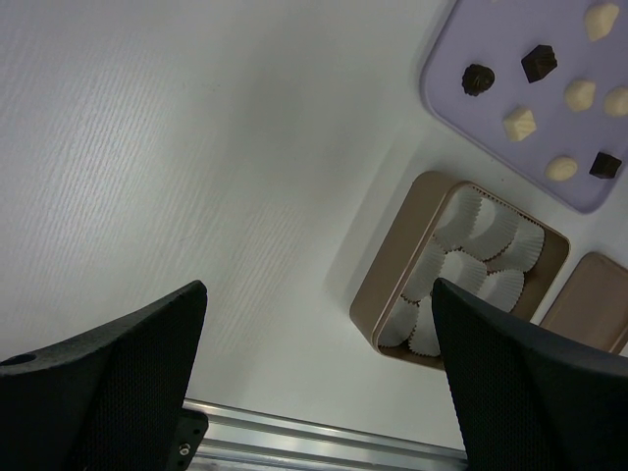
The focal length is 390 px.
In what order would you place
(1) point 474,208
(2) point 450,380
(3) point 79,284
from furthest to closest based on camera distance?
(1) point 474,208 > (3) point 79,284 > (2) point 450,380

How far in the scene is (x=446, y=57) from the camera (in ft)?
1.167

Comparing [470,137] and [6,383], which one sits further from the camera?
[470,137]

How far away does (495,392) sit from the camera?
95 millimetres

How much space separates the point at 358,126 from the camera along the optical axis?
0.351 metres

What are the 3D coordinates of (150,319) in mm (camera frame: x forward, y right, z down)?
(103, -45, 22)

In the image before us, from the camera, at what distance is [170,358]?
0.375ft

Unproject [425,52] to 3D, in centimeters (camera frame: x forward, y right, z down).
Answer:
(34.9, 9.7, -17.0)

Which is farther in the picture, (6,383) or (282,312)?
(282,312)

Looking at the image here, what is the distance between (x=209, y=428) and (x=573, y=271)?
0.495 metres

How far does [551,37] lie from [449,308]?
394 mm

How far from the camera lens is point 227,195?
0.332 metres

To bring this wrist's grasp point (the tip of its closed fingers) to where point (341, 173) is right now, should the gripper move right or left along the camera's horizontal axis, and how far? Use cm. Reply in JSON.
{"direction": "right", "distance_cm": 2.2}

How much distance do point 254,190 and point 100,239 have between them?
0.131 m

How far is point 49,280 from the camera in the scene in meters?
0.306

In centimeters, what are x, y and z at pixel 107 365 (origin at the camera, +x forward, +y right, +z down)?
(8.1, -4.5, 2.7)

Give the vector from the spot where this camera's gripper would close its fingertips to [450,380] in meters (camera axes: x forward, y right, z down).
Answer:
(-0.022, 0.045, 0.029)

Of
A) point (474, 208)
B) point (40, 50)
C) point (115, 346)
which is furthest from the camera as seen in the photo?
point (474, 208)

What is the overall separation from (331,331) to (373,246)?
0.334 feet

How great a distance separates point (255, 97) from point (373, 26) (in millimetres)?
120

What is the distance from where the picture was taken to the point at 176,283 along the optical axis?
34.2 centimetres

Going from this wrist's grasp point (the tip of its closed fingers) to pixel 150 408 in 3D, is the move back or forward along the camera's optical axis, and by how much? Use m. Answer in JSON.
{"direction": "back", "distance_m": 0.048}

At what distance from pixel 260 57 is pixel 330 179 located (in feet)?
0.390

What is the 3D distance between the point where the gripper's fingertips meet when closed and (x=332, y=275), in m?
0.244

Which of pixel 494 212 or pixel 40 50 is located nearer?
pixel 40 50

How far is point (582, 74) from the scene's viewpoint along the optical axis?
412 millimetres

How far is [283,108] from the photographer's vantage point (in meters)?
0.324
